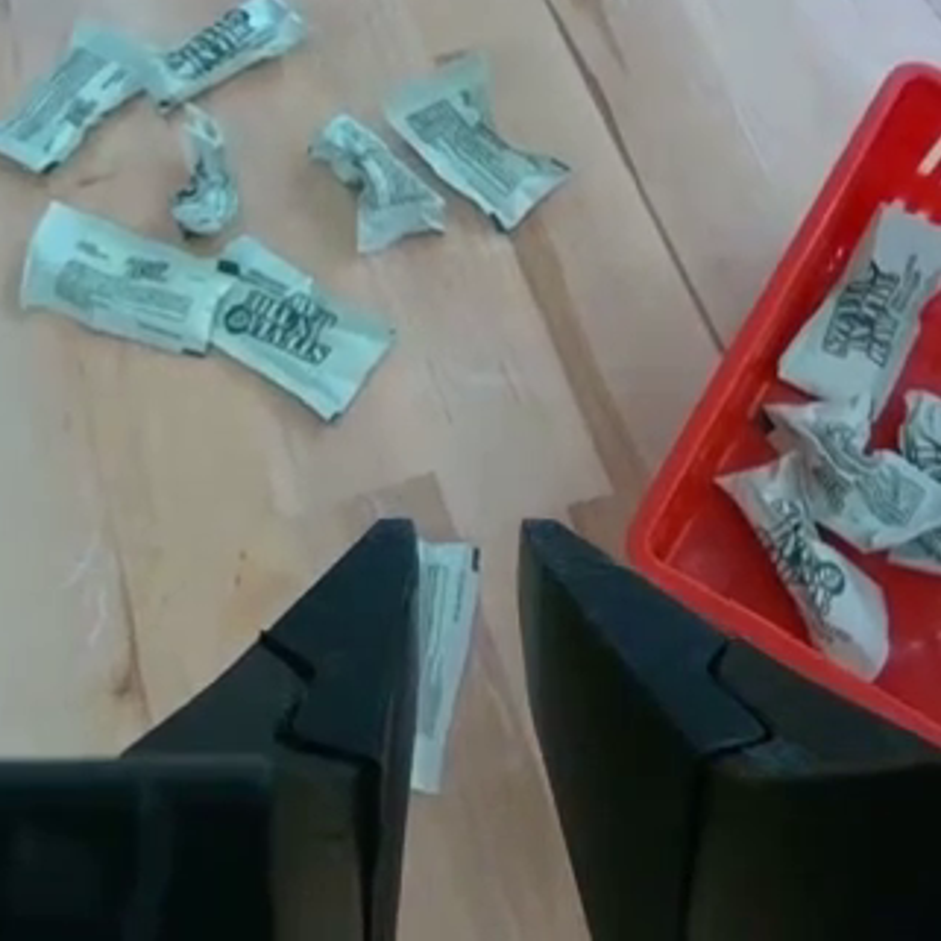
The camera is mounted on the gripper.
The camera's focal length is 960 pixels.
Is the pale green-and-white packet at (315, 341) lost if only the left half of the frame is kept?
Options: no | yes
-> no
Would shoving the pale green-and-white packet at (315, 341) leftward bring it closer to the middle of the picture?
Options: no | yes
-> no
